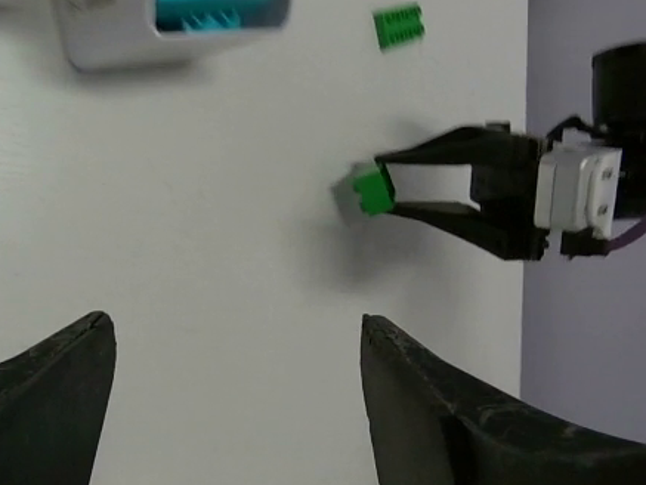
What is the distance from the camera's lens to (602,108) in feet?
1.40

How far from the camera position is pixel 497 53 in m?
0.71

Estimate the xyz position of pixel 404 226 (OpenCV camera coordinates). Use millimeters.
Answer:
(73, -14, 542)

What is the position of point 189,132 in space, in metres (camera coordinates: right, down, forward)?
(-0.080, -0.067, 0.346)

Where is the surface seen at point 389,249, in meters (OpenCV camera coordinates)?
(0.058, 0.006, 0.523)

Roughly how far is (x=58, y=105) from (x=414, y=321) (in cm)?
37.9

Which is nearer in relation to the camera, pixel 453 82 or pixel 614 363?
pixel 453 82

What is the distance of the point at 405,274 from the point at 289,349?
0.17m

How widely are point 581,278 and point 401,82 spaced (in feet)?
1.34

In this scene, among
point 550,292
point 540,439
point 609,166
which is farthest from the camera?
point 550,292

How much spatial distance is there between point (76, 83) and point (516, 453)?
11.32 inches

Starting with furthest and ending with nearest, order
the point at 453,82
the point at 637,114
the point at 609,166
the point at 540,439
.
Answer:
the point at 453,82 > the point at 637,114 > the point at 609,166 > the point at 540,439

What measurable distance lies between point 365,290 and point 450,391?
399 millimetres

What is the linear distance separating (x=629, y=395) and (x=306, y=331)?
1.680 feet

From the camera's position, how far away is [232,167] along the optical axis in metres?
0.37

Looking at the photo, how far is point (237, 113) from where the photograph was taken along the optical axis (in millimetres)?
377

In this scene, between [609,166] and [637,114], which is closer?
[609,166]

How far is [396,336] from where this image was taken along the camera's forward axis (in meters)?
0.13

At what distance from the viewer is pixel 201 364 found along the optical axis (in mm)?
351

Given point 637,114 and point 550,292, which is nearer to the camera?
point 637,114

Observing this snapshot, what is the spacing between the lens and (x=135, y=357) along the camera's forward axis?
313 millimetres

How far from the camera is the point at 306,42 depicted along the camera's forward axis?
1.424 ft

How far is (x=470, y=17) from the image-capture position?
0.66 metres
